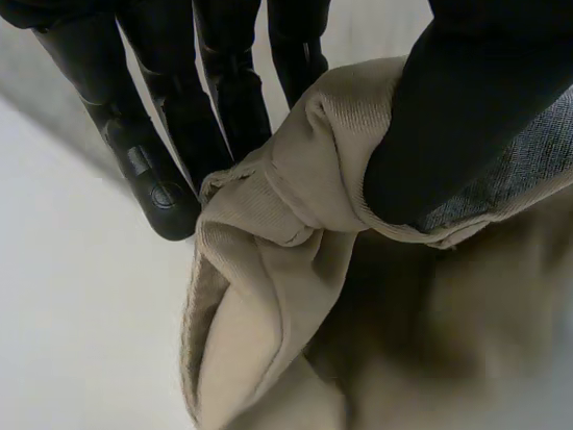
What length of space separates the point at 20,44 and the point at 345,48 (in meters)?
0.404

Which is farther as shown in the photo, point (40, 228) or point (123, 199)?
point (123, 199)

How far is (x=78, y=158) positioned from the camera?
1.767 feet

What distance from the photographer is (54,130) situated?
537mm

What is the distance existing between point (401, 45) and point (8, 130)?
1.660 feet

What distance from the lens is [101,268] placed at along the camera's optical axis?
44.6cm

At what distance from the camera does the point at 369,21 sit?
540 millimetres

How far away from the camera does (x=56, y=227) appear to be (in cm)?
44.9

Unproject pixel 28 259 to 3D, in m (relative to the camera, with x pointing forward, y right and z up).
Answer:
(0.436, -0.278, -0.048)

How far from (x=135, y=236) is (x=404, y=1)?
18.02 inches

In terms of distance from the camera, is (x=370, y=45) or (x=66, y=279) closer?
(x=66, y=279)

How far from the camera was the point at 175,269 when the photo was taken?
51.5 centimetres

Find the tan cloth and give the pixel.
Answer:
(285, 323)

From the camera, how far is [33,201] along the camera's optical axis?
0.449 m

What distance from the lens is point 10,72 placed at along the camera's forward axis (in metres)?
0.510

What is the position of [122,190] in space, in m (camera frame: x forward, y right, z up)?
(0.558, -0.224, 0.034)

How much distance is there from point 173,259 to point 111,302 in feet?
0.349

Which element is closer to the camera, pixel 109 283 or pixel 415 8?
pixel 109 283
